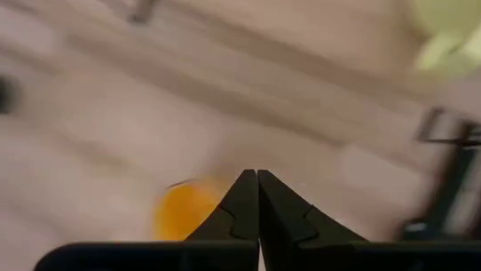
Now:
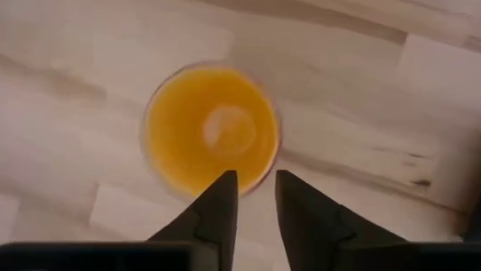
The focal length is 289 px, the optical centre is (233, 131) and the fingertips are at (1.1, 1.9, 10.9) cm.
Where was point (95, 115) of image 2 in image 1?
[119, 180]
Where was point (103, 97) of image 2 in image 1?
[126, 167]
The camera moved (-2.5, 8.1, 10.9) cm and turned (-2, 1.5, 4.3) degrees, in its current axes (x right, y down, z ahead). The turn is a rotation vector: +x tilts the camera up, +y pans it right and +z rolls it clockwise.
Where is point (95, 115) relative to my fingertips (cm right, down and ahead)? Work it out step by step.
In image 1: (119, 180)
Lens distortion: small
Without the rotation = (119, 180) rotated by (2, -1.5, -4.3) degrees = (115, 179)
Shift in y = 179 − 115 = 64 px
Pixels from centre = 179 − 131 = 48 px
Depth = (focal length × move down − pixels from centre × move ahead) / shift = (289 × 8.1 − 48 × 10.9) / 64 = (2340.9 − 523.2) / 64 = 1817.7 / 64 = 28.4 cm
Right of the camera = (x − centre x) × depth / focal length = (95 − 233) × 28.4 / 289 = -13.6 cm
Down from the camera = (y − centre y) × depth / focal length = (115 − 131) × 28.4 / 289 = -1.6 cm
Offset = (right, down, depth) − fingertips = (-13.6, -1.6, 28.4) − (1.1, 1.9, 10.9) = (-14.7, -3.5, 17.5) cm
If I closed now, would that point be between the fingertips? no
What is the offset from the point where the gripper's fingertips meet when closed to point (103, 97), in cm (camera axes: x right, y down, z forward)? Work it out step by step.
In image 1: (126, 167)
Lens distortion: small
Without the rotation = (126, 167) rotated by (2, -1.5, -4.3) degrees = (120, 165)
Shift in y = 165 − 97 = 68 px
Pixels from centre = 165 − 131 = 34 px
Depth = (focal length × move down − pixels from centre × move ahead) / shift = (289 × 8.1 − 34 × 10.9) / 68 = (2340.9 − 370.6) / 68 = 1970.3 / 68 = 29.0 cm
Right of the camera = (x − centre x) × depth / focal length = (103 − 233) × 29.0 / 289 = -13.0 cm
Down from the camera = (y − centre y) × depth / focal length = (97 − 131) × 29.0 / 289 = -3.4 cm
Offset = (right, down, depth) − fingertips = (-13.0, -3.4, 29.0) − (1.1, 1.9, 10.9) = (-14.1, -5.3, 18.1) cm
If I closed now, would that point be between the fingertips? no
